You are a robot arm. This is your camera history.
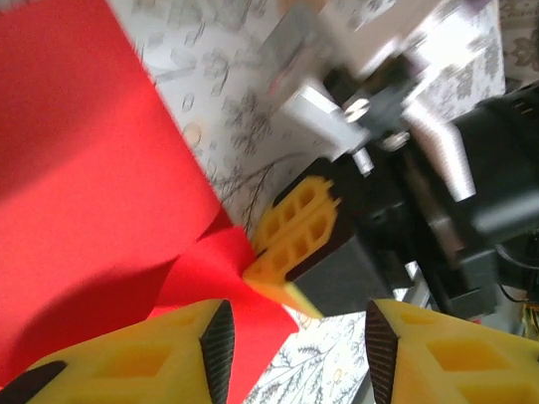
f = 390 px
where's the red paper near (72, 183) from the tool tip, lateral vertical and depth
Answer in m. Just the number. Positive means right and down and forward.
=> -0.076, -0.013, 0.044
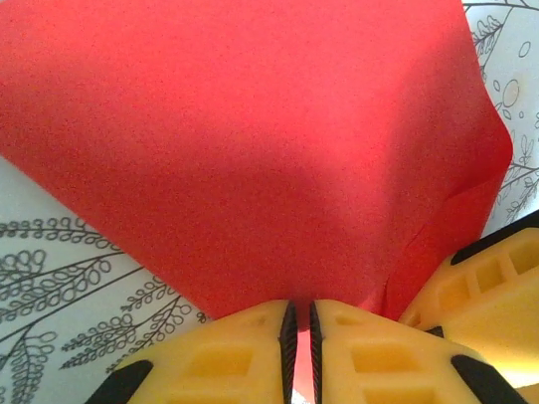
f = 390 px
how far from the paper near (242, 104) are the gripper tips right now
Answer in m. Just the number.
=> 0.053
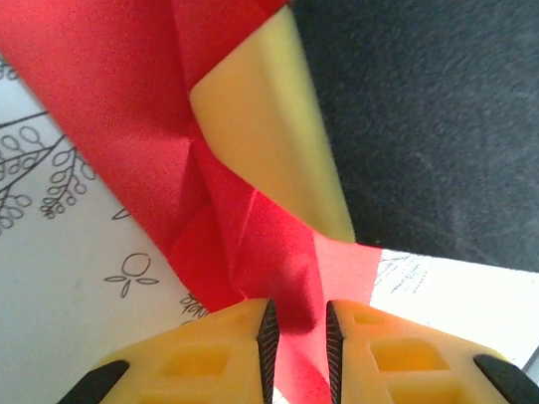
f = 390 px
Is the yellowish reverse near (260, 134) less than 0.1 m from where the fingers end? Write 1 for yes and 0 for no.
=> 1
